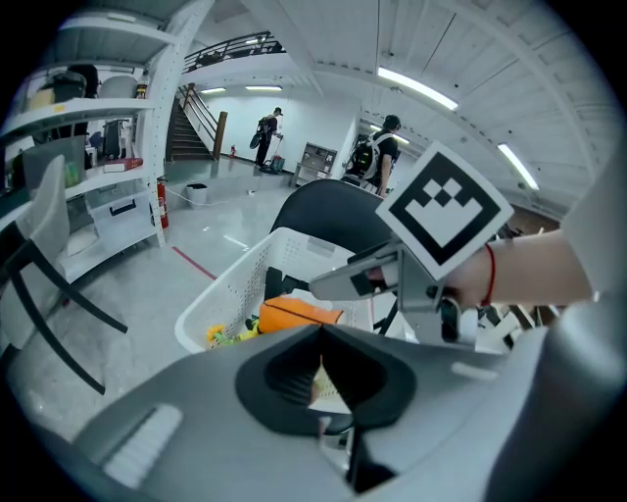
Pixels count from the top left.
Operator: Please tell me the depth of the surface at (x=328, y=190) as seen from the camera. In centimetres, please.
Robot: Looks like 40.8cm.
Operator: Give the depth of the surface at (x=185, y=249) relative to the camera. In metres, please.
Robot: I'd say 0.961m.
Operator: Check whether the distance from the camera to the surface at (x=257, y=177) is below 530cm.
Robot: yes
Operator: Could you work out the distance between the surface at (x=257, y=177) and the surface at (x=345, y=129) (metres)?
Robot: About 2.615m, straight-line.
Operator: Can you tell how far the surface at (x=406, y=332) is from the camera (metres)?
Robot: About 0.462m.
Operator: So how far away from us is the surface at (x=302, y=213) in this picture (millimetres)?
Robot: Somewhere near 414mm.
